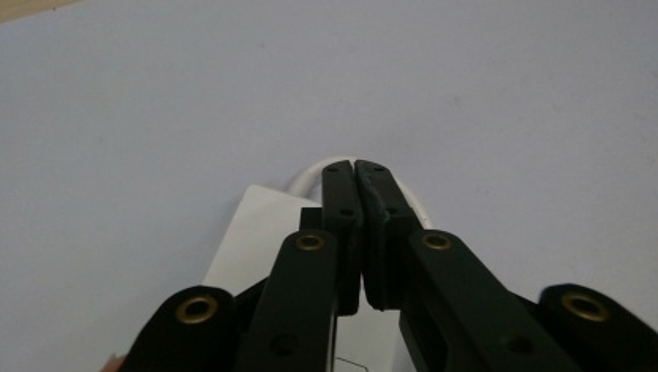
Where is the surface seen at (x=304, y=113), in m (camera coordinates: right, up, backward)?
(-0.016, 0.046, -0.218)

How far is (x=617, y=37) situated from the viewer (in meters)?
0.248

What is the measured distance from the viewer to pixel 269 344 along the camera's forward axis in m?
0.050

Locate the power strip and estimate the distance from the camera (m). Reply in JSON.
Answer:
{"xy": [252, 235], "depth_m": 0.157}

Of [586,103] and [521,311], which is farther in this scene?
[586,103]

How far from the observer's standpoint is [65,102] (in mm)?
220

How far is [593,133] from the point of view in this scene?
0.211m

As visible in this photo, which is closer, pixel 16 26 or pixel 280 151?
pixel 280 151

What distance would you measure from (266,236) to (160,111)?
4.83 inches

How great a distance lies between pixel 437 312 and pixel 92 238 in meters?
0.188

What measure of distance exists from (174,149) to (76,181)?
0.187ft

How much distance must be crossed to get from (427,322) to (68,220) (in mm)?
199

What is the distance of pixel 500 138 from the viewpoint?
0.689 ft

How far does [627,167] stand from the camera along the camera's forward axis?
0.201 meters

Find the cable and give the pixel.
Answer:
(309, 171)

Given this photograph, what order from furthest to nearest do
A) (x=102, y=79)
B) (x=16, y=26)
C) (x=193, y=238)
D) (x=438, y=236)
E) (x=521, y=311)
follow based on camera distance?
(x=16, y=26)
(x=102, y=79)
(x=193, y=238)
(x=438, y=236)
(x=521, y=311)

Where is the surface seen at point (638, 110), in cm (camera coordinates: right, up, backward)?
(19.7, 4.8, -21.8)

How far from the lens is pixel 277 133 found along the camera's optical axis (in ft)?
0.693

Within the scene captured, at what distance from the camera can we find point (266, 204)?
164 millimetres
